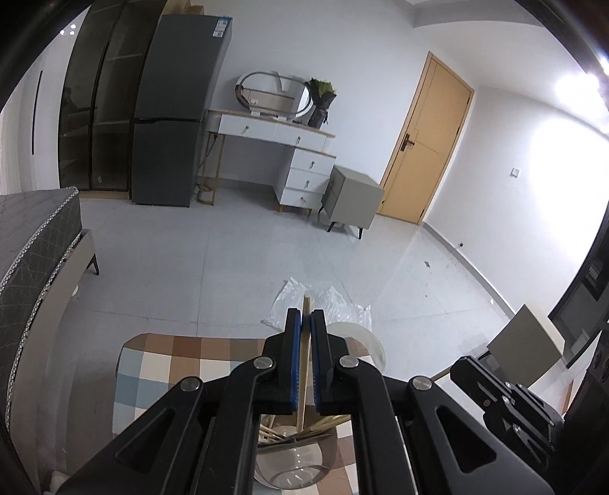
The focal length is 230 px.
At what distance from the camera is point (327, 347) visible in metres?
0.087

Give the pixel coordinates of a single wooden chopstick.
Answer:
(304, 365)

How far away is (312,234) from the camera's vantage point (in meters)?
1.763

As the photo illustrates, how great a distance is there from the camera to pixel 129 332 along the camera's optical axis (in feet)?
2.286

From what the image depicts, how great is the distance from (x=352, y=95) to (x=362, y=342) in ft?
6.754

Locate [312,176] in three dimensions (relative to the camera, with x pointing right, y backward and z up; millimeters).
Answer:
(66, -1737, 645)

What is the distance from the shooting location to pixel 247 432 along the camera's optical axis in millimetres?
48

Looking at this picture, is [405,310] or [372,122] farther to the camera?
[372,122]

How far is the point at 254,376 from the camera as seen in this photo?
0.230 ft

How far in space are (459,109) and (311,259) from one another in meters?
2.729

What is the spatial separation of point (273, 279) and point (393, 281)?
854 millimetres

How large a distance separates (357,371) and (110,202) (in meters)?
1.976

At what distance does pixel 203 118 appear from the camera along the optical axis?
1.238 m

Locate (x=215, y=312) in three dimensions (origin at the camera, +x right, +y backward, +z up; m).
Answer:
(-0.377, -0.941, -0.227)

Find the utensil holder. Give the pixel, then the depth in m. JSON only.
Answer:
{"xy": [293, 453], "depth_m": 0.241}

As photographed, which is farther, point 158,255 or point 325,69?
point 325,69

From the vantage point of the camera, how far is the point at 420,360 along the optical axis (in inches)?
40.16

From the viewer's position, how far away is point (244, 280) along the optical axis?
1.158 metres

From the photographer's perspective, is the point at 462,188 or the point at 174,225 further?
the point at 462,188
